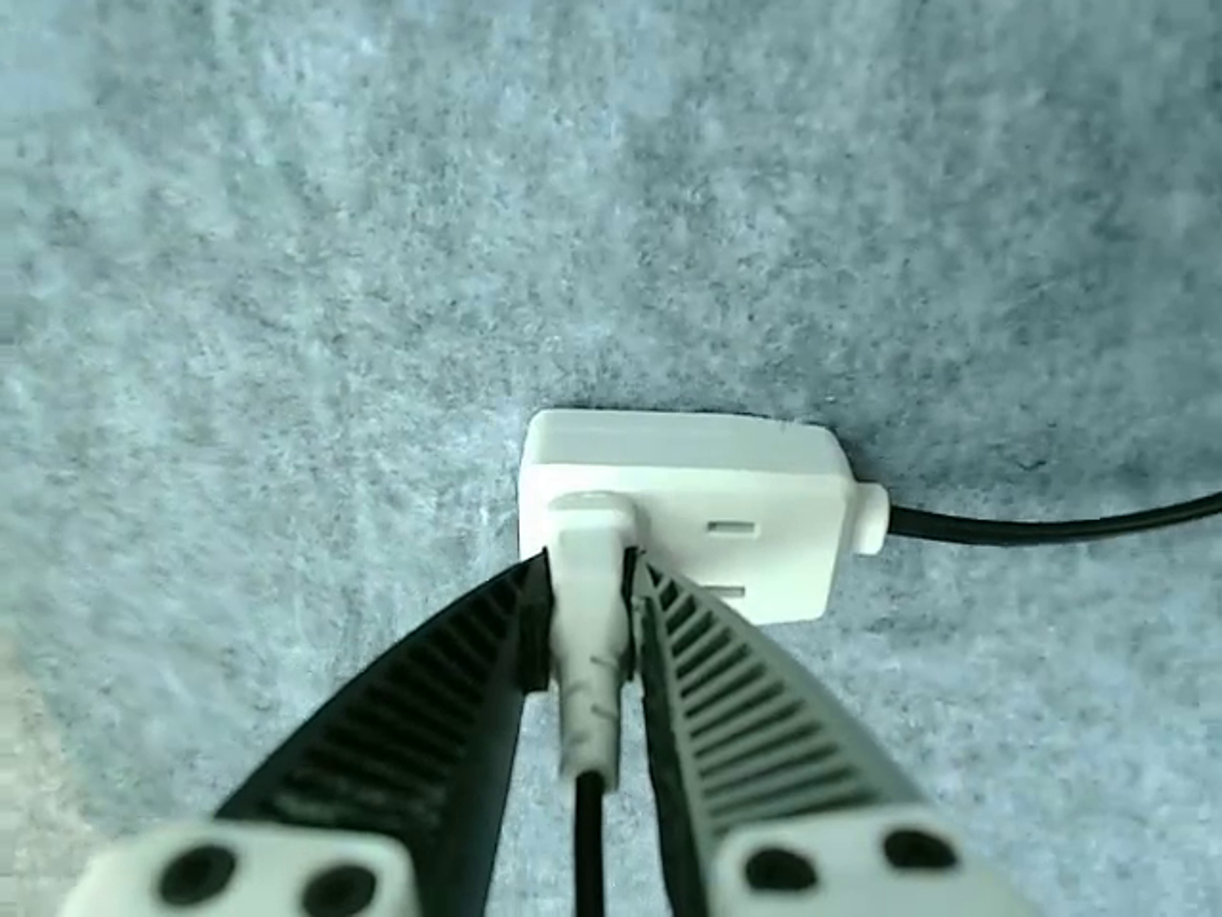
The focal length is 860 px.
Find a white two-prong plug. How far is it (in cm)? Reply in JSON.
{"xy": [594, 650], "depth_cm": 11.7}
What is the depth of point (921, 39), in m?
0.115
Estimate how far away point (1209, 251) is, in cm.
12.7
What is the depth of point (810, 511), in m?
0.130
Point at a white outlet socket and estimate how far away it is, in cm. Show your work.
Location: (755, 488)
Endpoints: (518, 480), (883, 541)
Size in pixels = sqrt((883 - 518)**2 + (541 - 480)**2) = 370 px
True size ~ 5.9 cm
Distance = focal length * true size / size in pixels = 860 * 5.9 / 370 = 13.7 cm
